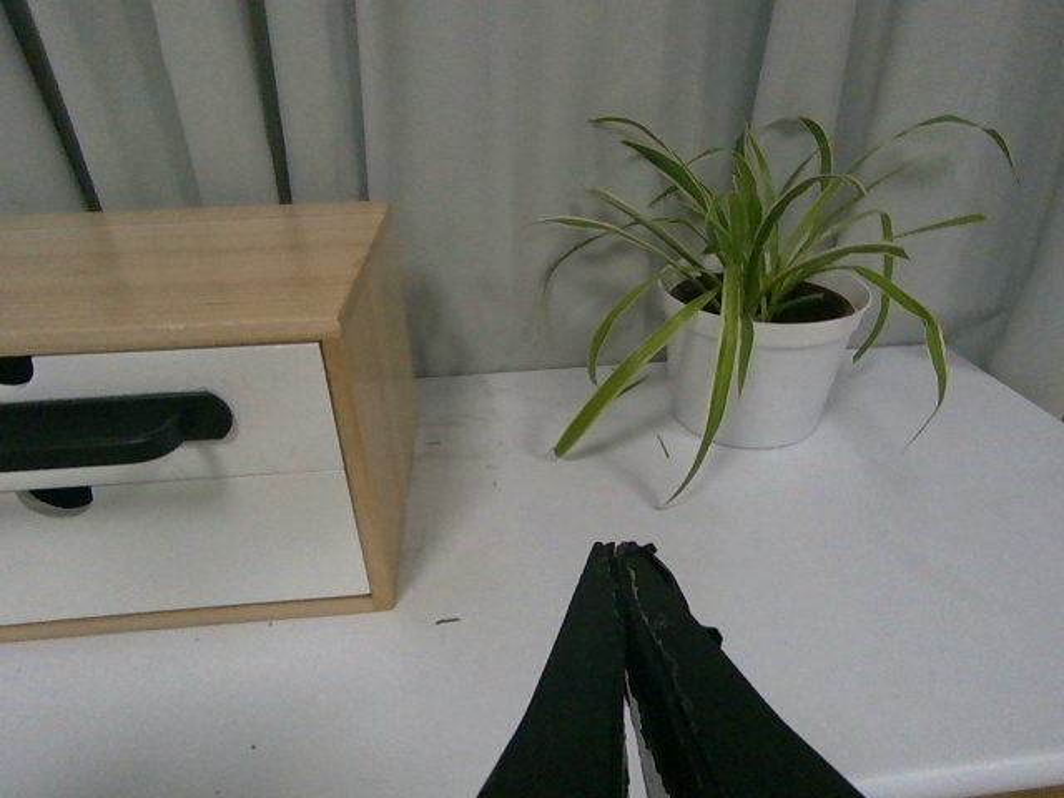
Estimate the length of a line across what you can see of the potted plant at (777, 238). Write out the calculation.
Actual size ≈ 29.4 cm
Edge pixels: (777, 123), (779, 445)
Apparent size = sqrt((779 - 777)^2 + (445 - 123)^2) = 322 px
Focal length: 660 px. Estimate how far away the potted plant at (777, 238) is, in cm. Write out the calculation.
Distance from the camera = focal length * actual size / apparent size = 660 * 29.4 / 322 = 60.3 cm
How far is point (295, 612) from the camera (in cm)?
43.6
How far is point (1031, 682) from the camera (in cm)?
38.3
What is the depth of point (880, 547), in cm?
48.4
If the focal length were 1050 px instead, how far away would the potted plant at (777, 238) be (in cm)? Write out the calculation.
Distance from the camera = focal length * actual size / apparent size = 1050 * 29.4 / 322 = 95.9 cm
